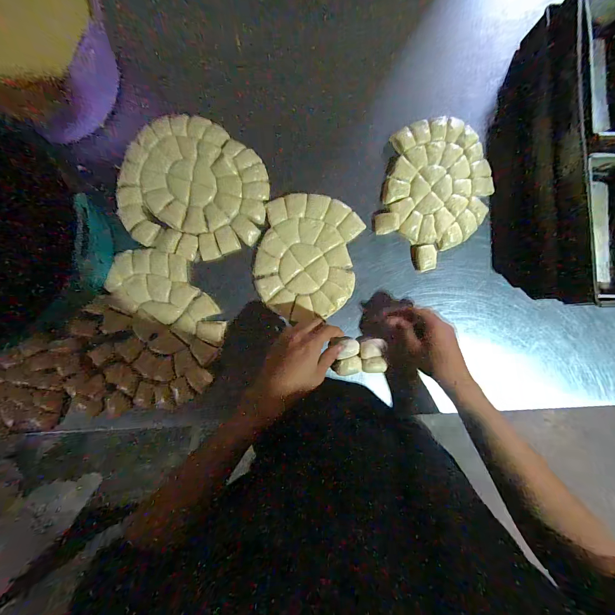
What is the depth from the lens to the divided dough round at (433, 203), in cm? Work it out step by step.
Opposite edges: (432, 118), (432, 270)
Actual size across the view: about 25.7 cm
Apparent size = 270 - 118 = 152 px
Focal length: about 300 px
Depth = focal length * actual size / apparent size = 300 * 25.7 / 152 = 50.7 cm
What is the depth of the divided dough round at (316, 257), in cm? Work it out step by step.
Opposite edges: (296, 193), (296, 321)
Actual size across the view: about 21.4 cm
Apparent size = 321 - 193 = 128 px
Depth = focal length * actual size / apparent size = 300 * 21.4 / 128 = 50.2 cm
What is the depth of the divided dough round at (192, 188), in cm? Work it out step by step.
Opposite edges: (115, 190), (270, 190)
Actual size across the view: about 25.4 cm
Apparent size = 270 - 115 = 155 px
Depth = focal length * actual size / apparent size = 300 * 25.4 / 155 = 49.2 cm
